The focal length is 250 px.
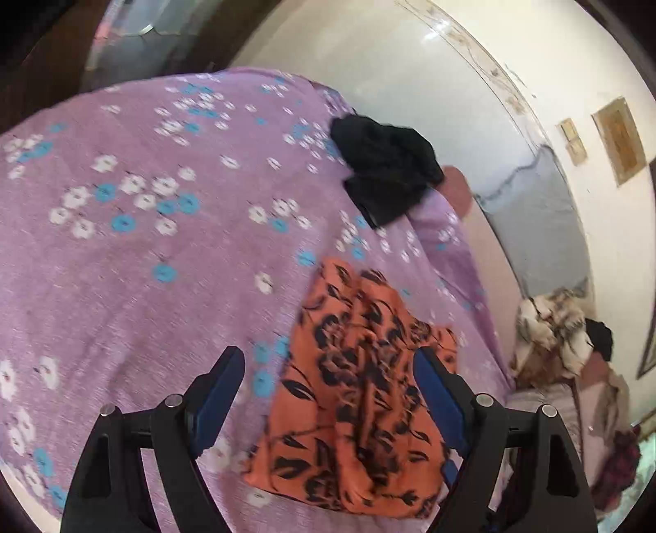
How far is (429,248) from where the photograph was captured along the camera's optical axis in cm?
61.5

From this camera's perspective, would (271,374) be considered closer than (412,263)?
Yes

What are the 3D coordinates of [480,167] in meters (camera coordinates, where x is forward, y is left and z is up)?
(0.688, -0.533, 0.398)

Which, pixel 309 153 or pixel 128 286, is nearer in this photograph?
pixel 128 286

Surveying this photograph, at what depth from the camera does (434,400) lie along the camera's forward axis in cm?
8.2

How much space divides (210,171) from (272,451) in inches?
11.23

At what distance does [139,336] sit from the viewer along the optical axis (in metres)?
0.135

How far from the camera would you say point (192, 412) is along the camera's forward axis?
0.062m

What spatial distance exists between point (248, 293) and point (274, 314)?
1.24 inches

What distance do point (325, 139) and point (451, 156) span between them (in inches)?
19.92

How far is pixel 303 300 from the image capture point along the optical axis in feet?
0.857

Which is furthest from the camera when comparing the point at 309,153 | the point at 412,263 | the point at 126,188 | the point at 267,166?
the point at 412,263

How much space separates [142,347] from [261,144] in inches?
12.87

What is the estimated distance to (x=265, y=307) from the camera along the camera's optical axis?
22.7cm

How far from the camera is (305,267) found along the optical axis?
286 mm

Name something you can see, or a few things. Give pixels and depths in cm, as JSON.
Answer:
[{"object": "crumpled black garment", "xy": [385, 172], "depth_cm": 46.8}, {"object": "pale tiled floor", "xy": [410, 74], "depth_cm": 59.5}]

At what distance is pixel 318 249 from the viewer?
0.318 m

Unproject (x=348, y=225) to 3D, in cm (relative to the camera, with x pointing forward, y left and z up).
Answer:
(40.3, -3.5, 9.1)
